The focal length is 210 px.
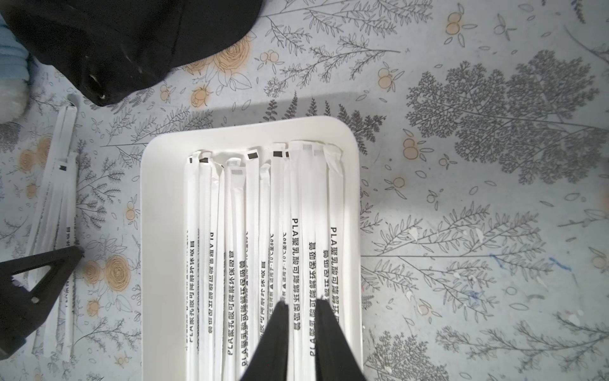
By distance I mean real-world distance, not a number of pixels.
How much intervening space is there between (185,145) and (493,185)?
260 mm

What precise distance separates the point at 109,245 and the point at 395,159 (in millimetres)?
320

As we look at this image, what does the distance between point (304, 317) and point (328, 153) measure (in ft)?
0.440

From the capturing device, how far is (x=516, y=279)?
0.156m

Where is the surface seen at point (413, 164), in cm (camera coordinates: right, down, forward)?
(9.1, -2.0, 17.3)

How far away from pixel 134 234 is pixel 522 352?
0.364 metres

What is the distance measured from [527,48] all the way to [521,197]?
10.2 cm

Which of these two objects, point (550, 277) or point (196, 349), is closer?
point (550, 277)

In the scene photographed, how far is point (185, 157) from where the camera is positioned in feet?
0.695

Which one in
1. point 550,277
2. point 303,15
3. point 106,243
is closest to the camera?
point 550,277

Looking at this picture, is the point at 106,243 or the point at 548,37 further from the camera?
the point at 106,243

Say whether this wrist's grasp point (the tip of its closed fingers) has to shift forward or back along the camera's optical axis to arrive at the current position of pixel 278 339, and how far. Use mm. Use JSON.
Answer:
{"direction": "back", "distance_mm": 25}

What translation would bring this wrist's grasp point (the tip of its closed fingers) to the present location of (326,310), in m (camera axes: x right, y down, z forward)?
(0.009, -0.006, -0.010)

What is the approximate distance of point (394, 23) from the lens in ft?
0.582

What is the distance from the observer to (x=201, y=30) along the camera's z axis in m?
0.211

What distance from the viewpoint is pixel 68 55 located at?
22.3 centimetres

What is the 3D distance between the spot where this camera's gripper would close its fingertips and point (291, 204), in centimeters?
10.3

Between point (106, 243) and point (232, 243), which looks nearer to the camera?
point (232, 243)

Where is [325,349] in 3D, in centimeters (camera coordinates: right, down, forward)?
(0.8, 4.6, 6.6)

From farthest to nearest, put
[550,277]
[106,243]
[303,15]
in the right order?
[106,243] > [303,15] > [550,277]

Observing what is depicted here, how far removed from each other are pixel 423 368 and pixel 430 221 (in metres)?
0.109

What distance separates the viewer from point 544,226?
0.153 meters

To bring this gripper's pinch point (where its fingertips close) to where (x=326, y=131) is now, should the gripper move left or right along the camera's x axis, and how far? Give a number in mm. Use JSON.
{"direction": "right", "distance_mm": 19}

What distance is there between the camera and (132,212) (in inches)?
9.48

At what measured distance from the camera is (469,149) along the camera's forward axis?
0.539 ft

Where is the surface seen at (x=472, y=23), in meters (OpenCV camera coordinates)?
(0.132, -0.121, 0.165)

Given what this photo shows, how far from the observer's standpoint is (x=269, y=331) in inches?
2.90
